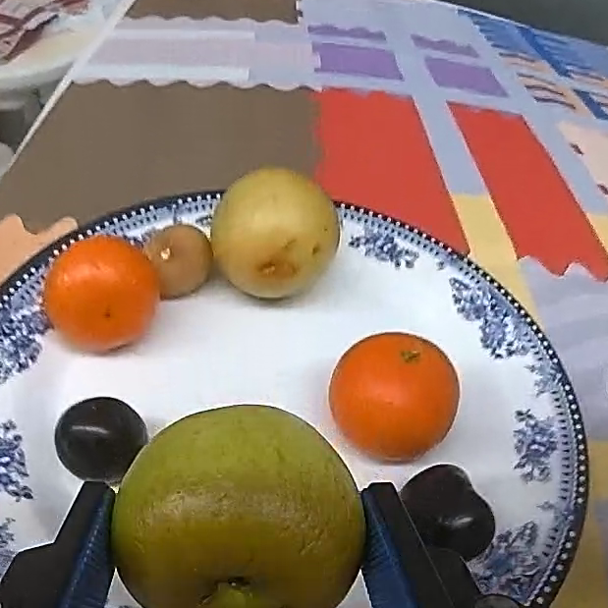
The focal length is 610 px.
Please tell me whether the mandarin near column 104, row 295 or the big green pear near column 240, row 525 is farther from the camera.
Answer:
the mandarin
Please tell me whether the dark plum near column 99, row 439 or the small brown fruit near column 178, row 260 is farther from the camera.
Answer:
the small brown fruit
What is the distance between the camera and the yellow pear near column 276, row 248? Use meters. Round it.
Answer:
0.21 meters
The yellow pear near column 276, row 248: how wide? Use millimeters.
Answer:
47 millimeters
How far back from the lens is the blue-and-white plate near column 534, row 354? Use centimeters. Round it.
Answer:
21 centimeters
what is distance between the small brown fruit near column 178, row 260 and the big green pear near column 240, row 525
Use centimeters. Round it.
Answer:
14 centimeters
